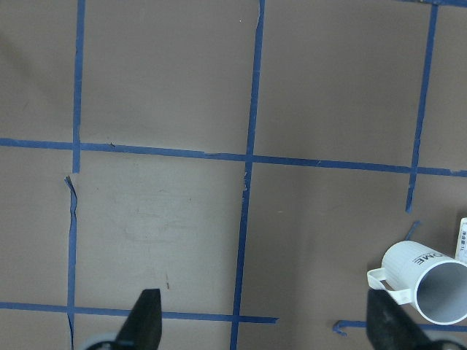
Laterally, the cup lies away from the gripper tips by 21.2 cm right.
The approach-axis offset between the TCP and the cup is 24.6 cm.
